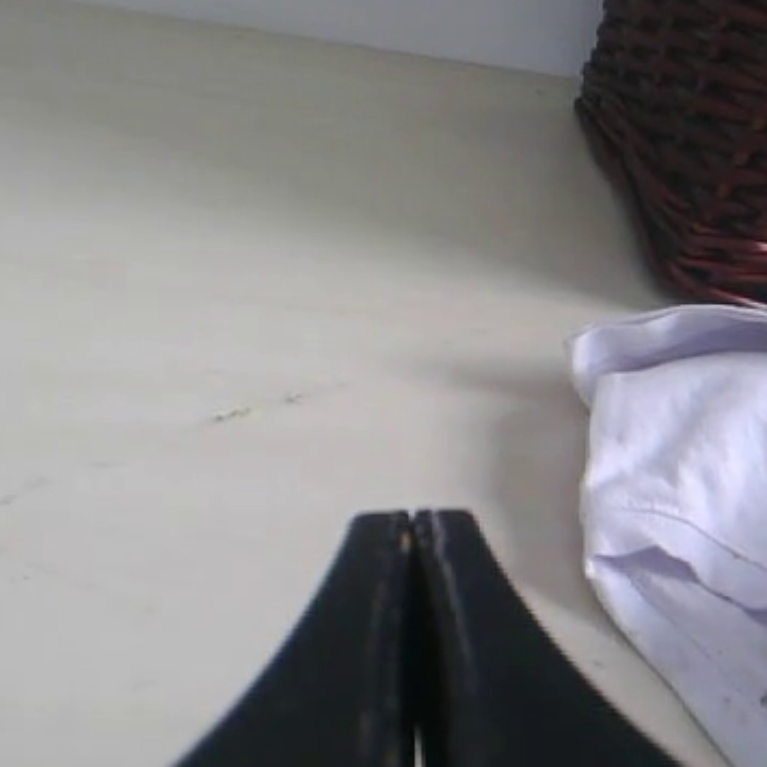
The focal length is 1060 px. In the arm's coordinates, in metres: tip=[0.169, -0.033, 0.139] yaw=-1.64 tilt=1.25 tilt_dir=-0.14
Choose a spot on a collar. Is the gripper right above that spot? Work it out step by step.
Collar: at (750, 549)
Going straight down, the gripper lands: below the picture
Offset right in the picture ~ 0.156 m
Offset up in the picture ~ 0.159 m
Picture right, in the arm's axes = (cos(yaw), sin(yaw)) = (cos(-1.64), sin(-1.64)) = (-0.069, -0.998)
Picture up, in the arm's axes = (-sin(yaw), cos(yaw)) = (0.998, -0.069)
Move = offset right * picture right + offset up * picture up = 0.156 * (-0.069, -0.998) + 0.159 * (0.998, -0.069) = (0.148, -0.167) m
Goal = tip + move = (0.169, -0.033) + (0.148, -0.167) = (0.317, -0.200) m
Length of the move = sqrt(0.148**2 + (-0.167)**2) = 0.223 m
Lined up (within 0.02 m)? 0.223 >= 0.02, so no
